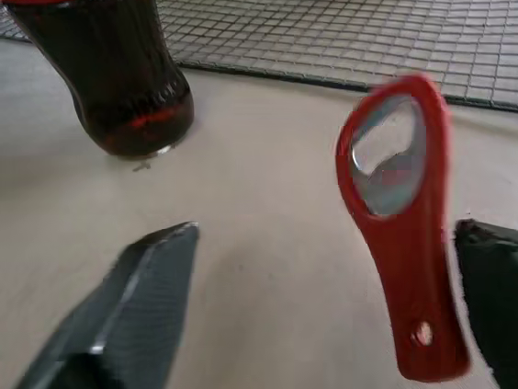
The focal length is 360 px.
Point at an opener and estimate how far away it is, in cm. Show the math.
Location: (401, 232)
Edge pixels: (387, 84), (412, 379)
Apparent span = √((412 − 387)² + (379 − 84)²) = 296 px
Real span ≈ 7.3 cm
Distance from the camera = focal length × real span / apparent span = 360 × 7.3 / 296 = 8.9 cm
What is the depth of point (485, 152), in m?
0.161
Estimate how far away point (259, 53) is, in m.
0.251
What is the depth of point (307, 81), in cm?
21.8
